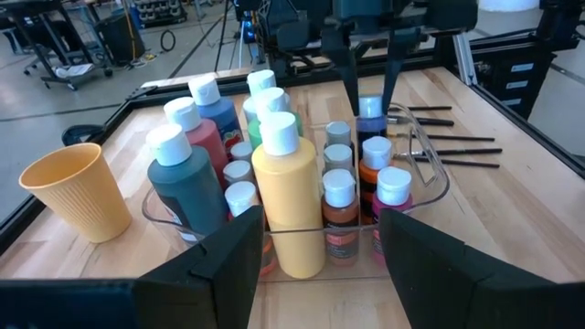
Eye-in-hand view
Comparing how far point 388,145 and point 113,200 are from the camera, the farther is point 113,200.
Along the camera's viewing axis, point 288,263 is 0.275 m out.
Of the two, point 445,296 and point 196,185, the farther is point 196,185.
The distance from the camera to point 41,23 is 3.346 m.
The Euclidean distance from point 113,200 to point 445,296 measures 0.381 m.
The distance from the camera to point 268,78 is 0.282 m.
